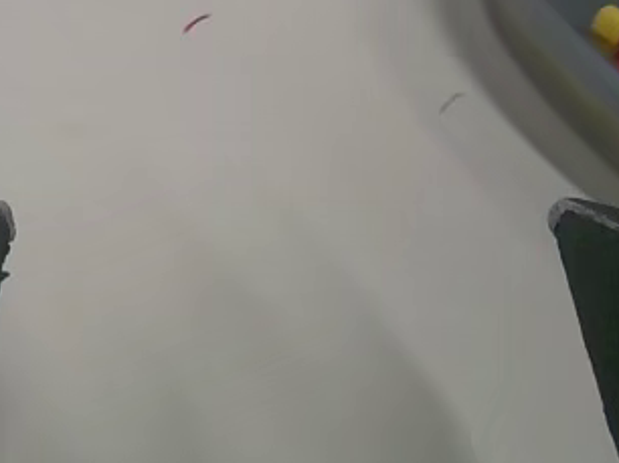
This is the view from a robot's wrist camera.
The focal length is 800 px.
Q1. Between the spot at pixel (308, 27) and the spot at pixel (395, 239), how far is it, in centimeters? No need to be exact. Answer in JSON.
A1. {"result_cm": 6}

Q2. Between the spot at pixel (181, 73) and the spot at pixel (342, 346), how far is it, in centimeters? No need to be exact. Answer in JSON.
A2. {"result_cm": 7}

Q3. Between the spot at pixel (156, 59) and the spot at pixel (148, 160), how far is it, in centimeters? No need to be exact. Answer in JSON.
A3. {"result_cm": 3}

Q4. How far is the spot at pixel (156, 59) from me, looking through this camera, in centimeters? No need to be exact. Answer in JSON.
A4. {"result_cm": 18}

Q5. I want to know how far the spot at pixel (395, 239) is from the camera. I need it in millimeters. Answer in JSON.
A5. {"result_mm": 155}

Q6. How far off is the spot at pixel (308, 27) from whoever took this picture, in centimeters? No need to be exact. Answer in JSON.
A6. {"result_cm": 19}

